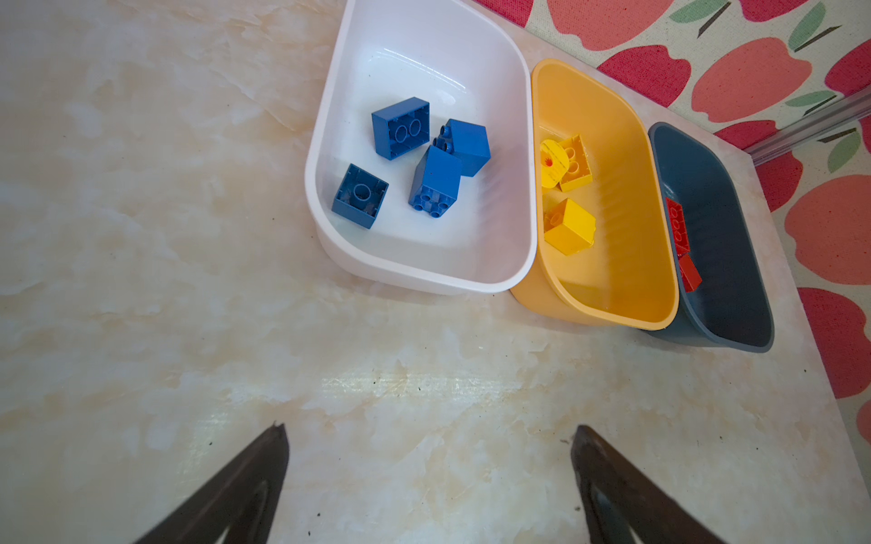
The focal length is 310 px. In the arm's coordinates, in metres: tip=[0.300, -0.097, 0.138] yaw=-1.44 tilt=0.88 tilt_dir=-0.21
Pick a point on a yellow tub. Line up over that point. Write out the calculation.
Yellow tub: pixel (612, 284)
Spot straight below the gripper: (354, 410)
Gap right in the picture ≈ 0.267 m
Gap up in the picture ≈ 0.110 m
Picture right, in the arm's axes = (cos(yaw), sin(yaw)) = (cos(-1.44), sin(-1.44)) = (0.130, -0.991)
Picture up, in the arm's axes = (-sin(yaw), cos(yaw)) = (0.991, 0.130)
Move = gap right · picture right + gap up · picture up = 0.267 · (0.130, -0.991) + 0.110 · (0.991, 0.130) = (0.144, -0.250) m
New position = tip + move = (0.300, -0.097) + (0.144, -0.250) = (0.444, -0.347) m
Length of the move = √(0.144² + (-0.250)²) = 0.289 m
Already lined up (within 0.02 m)? 0.289 ≥ 0.02, so no
